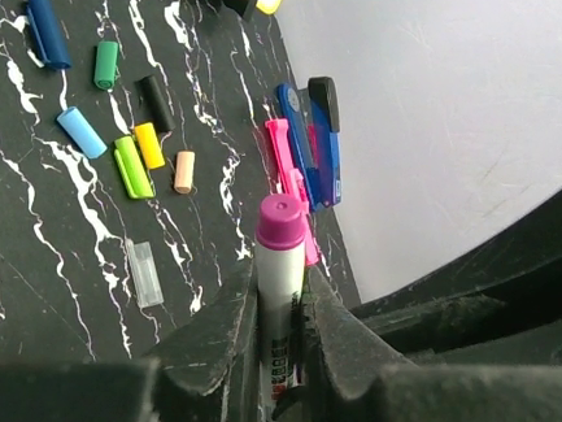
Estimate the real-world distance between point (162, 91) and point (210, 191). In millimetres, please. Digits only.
86
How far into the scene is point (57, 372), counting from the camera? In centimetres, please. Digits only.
3.4
